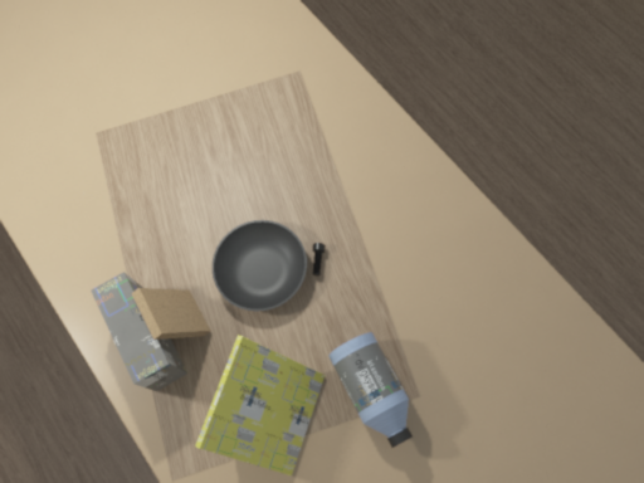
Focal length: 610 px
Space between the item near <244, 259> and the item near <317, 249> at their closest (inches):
0.5
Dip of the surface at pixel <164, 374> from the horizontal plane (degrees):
89
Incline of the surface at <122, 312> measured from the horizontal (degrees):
0
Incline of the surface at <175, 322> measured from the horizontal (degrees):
65
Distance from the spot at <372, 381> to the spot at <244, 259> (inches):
10.4
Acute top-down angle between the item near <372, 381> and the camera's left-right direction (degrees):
63
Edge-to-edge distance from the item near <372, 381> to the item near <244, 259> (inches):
3.8
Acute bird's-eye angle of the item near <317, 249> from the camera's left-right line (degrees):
85
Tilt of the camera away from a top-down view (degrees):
20
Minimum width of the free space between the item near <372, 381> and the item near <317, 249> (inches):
4.4
